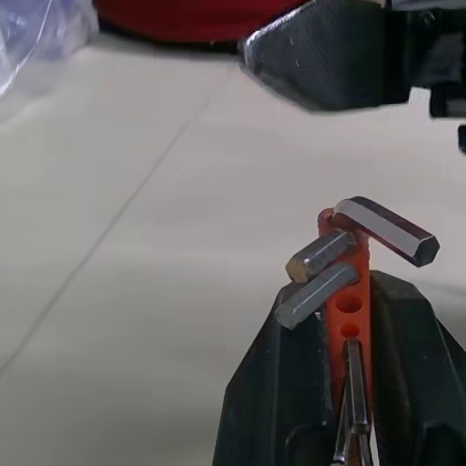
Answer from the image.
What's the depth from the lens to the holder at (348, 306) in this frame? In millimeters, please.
Approx. 80 mm.
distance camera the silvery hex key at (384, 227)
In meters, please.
Approx. 0.078 m.
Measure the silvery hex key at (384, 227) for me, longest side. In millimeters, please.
Approx. 20 mm.
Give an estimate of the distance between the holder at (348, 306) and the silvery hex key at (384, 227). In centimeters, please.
Approx. 1.5 cm.
